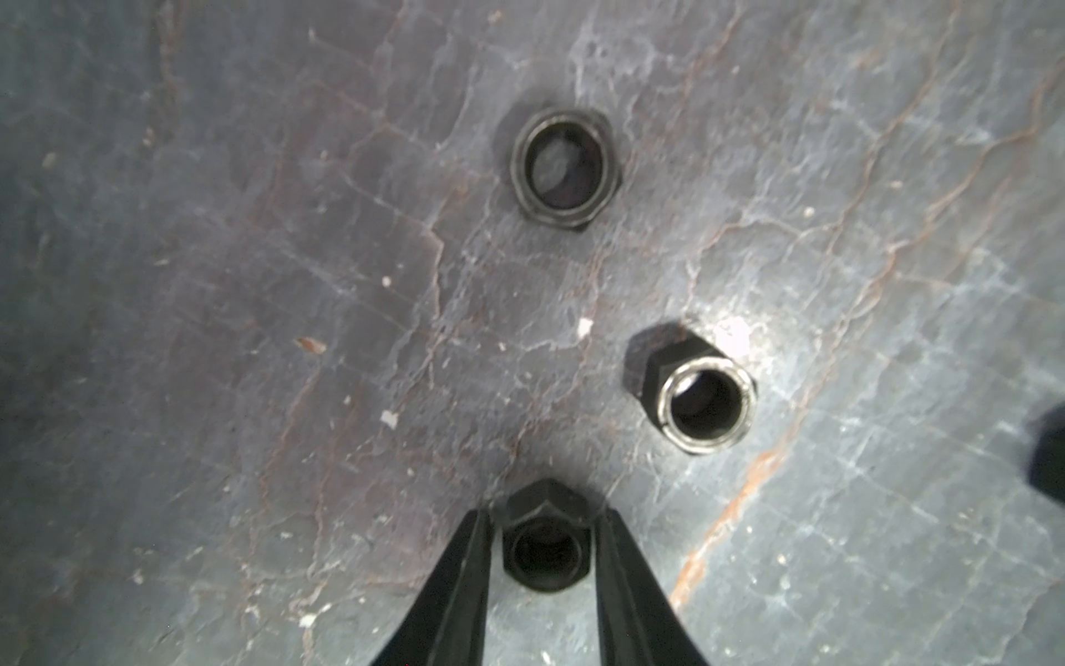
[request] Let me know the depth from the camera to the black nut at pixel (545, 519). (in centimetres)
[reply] Roughly 8.4 cm.
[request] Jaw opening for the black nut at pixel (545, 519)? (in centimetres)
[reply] 2.1 cm wide.
